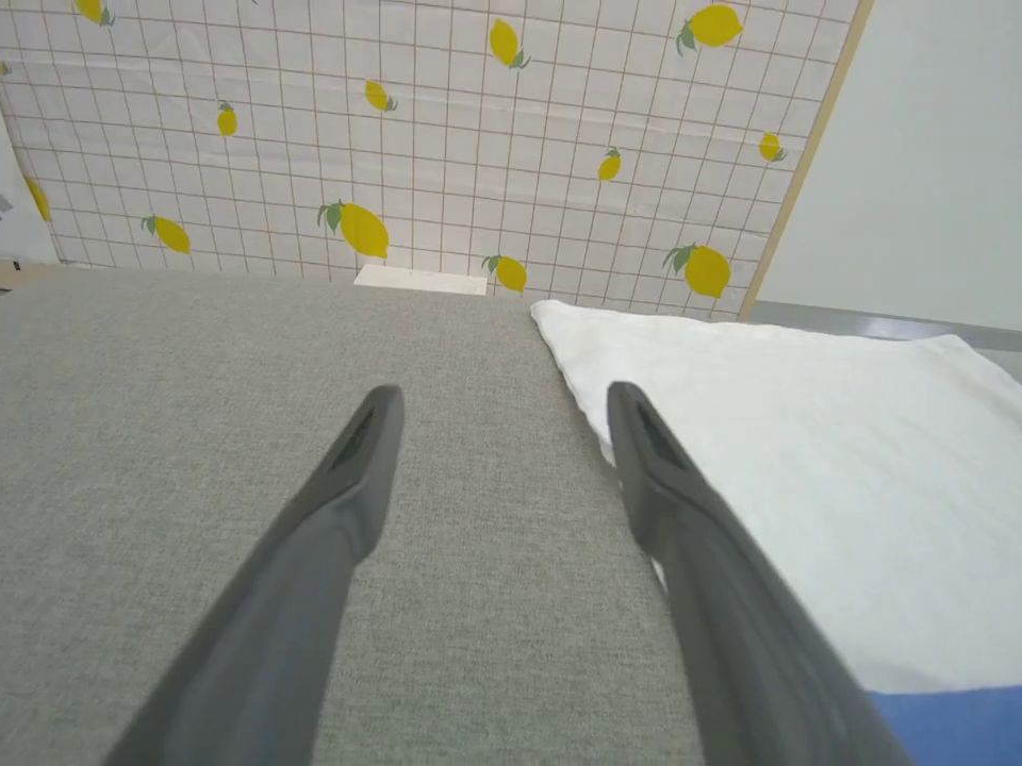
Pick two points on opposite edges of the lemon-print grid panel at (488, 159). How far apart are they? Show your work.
True span ≈ 128.5 cm
Edges: (18, 159), (803, 159)
Span in the image = 803 − 18 = 785 px
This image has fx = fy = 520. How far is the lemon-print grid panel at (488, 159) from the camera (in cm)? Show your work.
Depth = focal length × true span / span in the image = 520 × 128.5 / 785 = 85.1 cm
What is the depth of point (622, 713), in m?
0.163
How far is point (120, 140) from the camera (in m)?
0.824
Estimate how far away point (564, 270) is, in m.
0.914
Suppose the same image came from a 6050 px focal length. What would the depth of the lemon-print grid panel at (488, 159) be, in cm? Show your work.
Depth = focal length × true span / span in the image = 6050 × 128.5 / 785 = 990.4 cm
